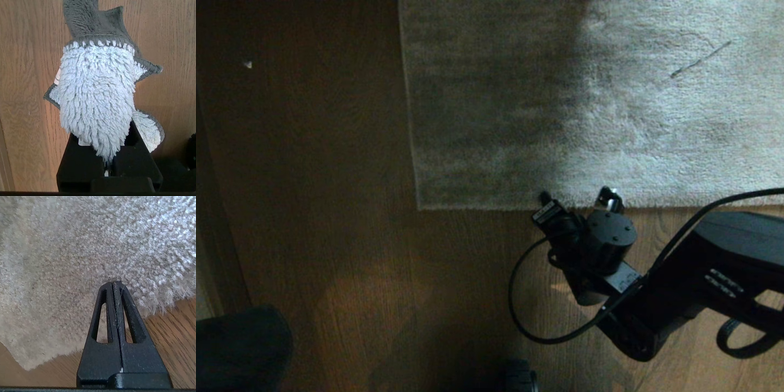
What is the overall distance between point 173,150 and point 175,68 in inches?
10.37

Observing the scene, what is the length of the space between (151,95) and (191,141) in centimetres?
18.2

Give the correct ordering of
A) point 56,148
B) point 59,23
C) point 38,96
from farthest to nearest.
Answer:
point 56,148, point 38,96, point 59,23

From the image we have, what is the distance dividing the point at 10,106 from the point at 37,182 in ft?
0.984

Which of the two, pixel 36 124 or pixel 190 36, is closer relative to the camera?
pixel 190 36

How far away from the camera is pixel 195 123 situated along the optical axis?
21.21 inches

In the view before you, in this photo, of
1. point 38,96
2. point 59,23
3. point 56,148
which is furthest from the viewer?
point 56,148

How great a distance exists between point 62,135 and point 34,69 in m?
0.212

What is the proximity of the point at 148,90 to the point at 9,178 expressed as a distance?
20.44 inches

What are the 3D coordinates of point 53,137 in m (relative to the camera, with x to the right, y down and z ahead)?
(-0.136, 0.121, 0.531)

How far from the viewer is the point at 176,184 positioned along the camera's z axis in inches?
14.90

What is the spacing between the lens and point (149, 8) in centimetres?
41.0

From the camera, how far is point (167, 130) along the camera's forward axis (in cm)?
54.4

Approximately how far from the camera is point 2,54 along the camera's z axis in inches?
16.66

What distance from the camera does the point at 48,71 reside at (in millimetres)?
451

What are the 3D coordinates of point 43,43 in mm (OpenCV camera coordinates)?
(-131, -132, 422)

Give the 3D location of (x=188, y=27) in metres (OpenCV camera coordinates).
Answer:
(0.210, -0.164, 0.431)

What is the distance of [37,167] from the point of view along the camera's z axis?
0.573 m

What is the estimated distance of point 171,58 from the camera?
45.9 cm

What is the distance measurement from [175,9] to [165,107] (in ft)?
0.805

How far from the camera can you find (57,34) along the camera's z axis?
0.416m

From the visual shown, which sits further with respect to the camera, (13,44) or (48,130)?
(48,130)

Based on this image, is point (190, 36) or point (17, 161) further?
point (17, 161)
